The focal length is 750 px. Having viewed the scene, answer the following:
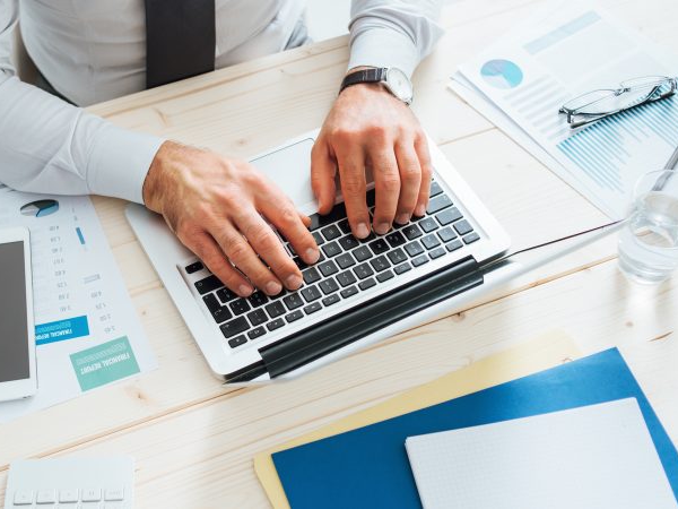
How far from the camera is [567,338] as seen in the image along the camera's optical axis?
818 mm

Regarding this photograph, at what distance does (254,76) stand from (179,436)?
0.50 m

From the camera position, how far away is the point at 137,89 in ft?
3.73

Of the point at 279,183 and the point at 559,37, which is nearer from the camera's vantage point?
the point at 279,183

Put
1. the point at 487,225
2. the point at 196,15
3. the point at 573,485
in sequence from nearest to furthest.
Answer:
the point at 573,485
the point at 487,225
the point at 196,15

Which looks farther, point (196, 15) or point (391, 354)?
point (196, 15)

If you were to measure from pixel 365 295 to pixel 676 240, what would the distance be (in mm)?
357

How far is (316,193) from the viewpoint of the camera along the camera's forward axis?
874mm

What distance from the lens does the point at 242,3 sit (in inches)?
43.3

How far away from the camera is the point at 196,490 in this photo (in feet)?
2.30

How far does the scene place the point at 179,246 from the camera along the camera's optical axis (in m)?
0.84

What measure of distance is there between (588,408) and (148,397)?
440mm

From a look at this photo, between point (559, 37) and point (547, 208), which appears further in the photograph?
point (559, 37)

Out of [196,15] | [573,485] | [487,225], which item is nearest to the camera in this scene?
[573,485]

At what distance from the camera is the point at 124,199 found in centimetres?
89

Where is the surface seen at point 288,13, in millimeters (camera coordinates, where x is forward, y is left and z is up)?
(1230, 83, 395)

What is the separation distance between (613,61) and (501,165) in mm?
250

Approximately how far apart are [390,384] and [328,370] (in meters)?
0.06

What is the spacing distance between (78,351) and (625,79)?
0.77m

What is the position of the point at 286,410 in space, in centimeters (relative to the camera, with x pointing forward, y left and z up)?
(75, 5, -16)

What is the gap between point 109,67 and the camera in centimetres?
109

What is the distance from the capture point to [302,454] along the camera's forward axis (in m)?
0.73

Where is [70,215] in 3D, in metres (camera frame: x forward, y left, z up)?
(0.87, 0.32, 0.05)
